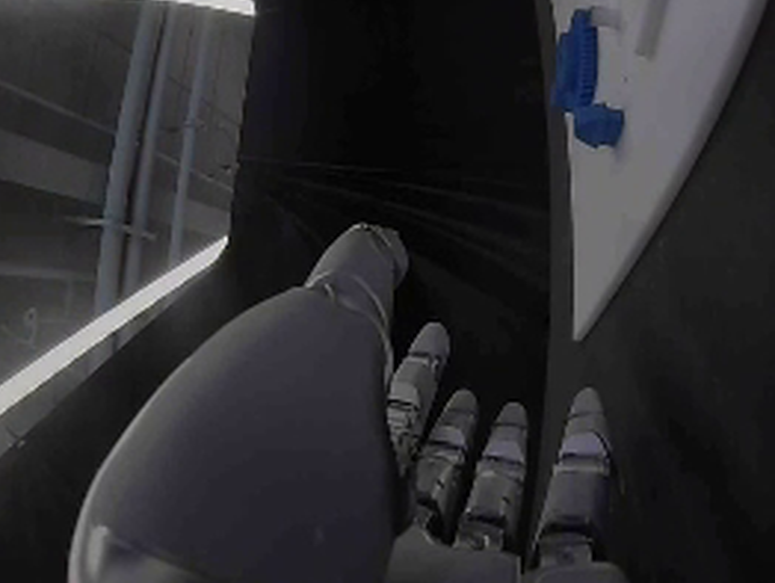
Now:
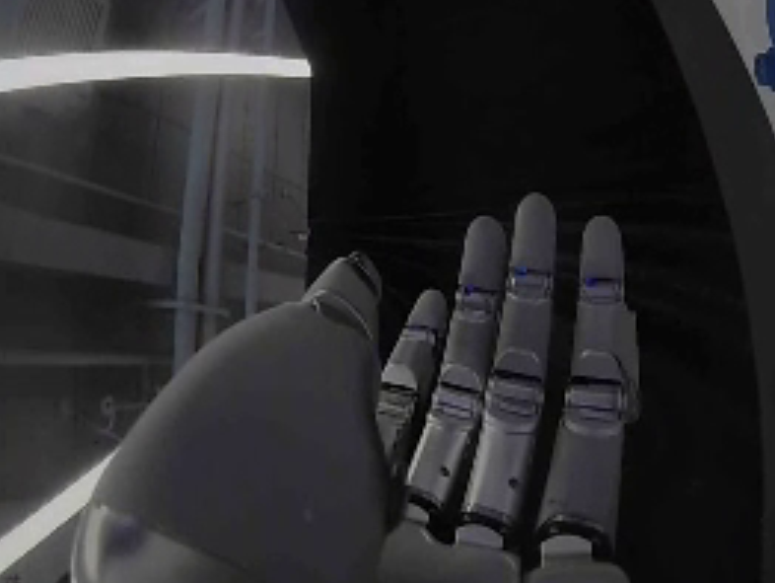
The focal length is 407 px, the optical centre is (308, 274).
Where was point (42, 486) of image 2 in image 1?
out of view
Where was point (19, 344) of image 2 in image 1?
out of view
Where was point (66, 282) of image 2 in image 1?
out of view
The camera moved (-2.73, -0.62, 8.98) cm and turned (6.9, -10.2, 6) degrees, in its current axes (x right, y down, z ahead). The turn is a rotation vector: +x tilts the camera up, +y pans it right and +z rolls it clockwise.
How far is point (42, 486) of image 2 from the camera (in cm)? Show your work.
In image 1: out of view, so can't triangulate
Estimated depth ≈ 199.1 cm
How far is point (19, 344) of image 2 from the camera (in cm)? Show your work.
In image 1: out of view, so can't triangulate
Estimated depth ≈ 182.9 cm
